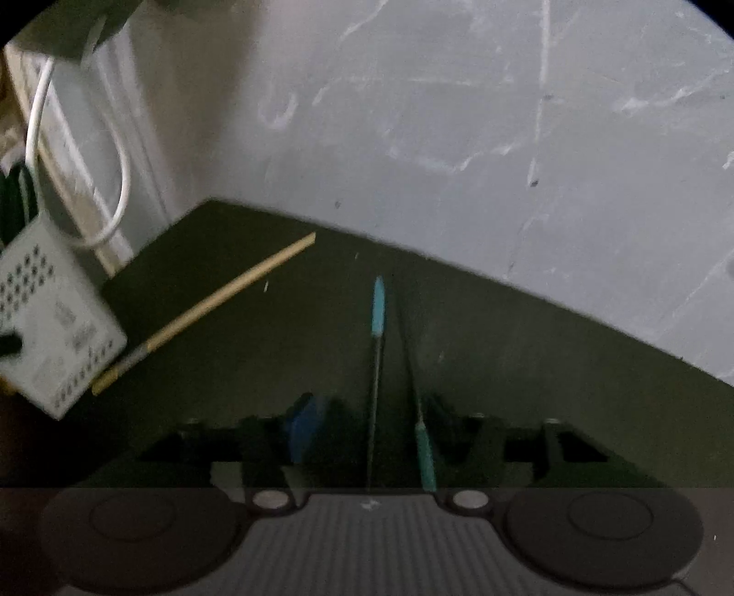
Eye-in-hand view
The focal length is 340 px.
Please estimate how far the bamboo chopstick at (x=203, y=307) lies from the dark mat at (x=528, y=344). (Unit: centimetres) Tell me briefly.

I get 24.5 centimetres.

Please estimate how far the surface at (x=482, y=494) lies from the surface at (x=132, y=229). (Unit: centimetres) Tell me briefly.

I get 67.7 centimetres.

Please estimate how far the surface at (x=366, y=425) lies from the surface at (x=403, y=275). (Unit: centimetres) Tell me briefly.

I get 11.8 centimetres.

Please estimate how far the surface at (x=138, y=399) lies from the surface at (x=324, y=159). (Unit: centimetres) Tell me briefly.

I get 23.6 centimetres.

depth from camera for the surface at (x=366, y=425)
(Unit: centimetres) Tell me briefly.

Roughly 18.4 centimetres from the viewpoint.

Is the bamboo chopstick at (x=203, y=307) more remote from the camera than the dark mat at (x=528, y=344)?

Yes

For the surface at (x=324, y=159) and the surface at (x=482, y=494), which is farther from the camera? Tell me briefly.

The surface at (x=324, y=159) lies farther out.

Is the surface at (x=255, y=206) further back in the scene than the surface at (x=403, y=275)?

Yes

